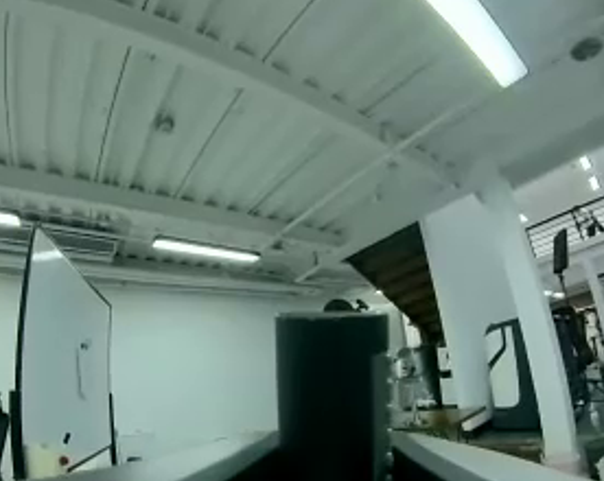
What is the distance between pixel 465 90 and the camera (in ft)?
7.05

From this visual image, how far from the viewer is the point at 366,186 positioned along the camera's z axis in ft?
10.79

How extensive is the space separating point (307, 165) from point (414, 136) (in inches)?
38.48

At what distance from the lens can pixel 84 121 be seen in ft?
6.92

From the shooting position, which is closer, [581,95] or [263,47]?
[263,47]

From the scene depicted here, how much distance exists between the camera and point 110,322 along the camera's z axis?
80.71 inches

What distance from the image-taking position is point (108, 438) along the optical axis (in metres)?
1.65

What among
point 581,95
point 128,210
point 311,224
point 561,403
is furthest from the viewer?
point 311,224

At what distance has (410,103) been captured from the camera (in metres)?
2.27

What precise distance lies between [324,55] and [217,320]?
11.953 feet

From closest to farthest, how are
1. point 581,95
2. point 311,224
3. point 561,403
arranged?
1. point 561,403
2. point 581,95
3. point 311,224

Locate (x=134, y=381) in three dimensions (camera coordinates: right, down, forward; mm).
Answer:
(-2069, 1660, 3637)

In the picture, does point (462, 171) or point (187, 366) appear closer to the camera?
point (462, 171)

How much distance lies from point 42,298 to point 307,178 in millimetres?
2373

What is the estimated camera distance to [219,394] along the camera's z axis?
4.12m

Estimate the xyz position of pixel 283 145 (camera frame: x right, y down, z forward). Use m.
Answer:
(-0.154, -0.762, 2.640)

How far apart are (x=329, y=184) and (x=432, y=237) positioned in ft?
3.97

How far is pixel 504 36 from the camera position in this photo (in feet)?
4.56

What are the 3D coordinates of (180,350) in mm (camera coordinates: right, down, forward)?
(-1599, 1402, 4073)

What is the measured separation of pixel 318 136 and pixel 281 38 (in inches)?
35.72

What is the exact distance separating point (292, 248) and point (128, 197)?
2.10 meters

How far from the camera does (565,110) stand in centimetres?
217.4
